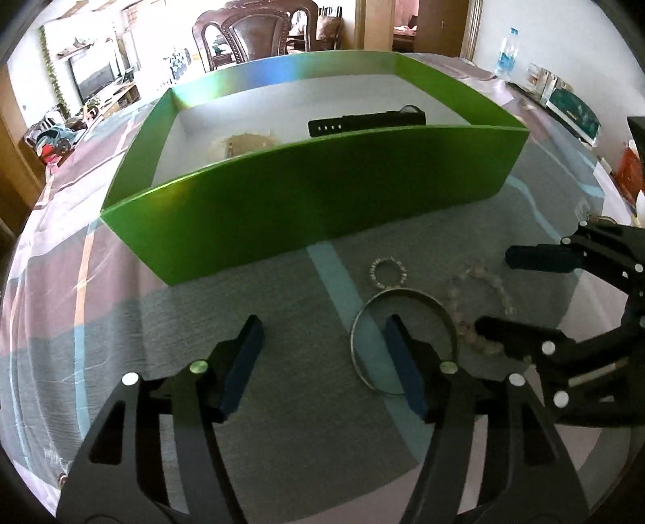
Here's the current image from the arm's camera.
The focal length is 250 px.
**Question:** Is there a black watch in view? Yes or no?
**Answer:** Yes

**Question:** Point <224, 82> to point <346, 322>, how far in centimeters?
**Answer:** About 26 cm.

